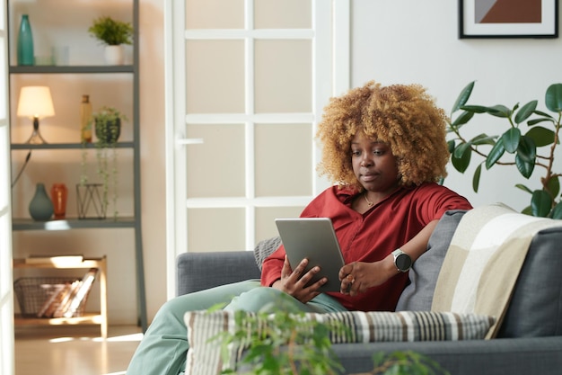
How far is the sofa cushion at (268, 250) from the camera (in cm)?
281.2
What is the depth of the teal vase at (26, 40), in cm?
466.0
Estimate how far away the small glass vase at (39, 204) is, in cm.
467.6
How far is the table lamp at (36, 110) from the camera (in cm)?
467.2
